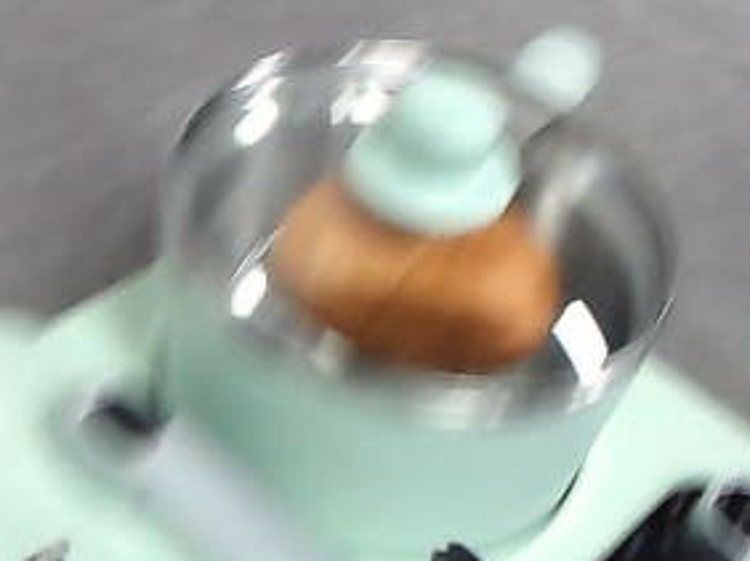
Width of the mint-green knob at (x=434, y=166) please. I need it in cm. Roughly 4.7 centimetres
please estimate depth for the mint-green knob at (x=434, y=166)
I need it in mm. Roughly 342 millimetres
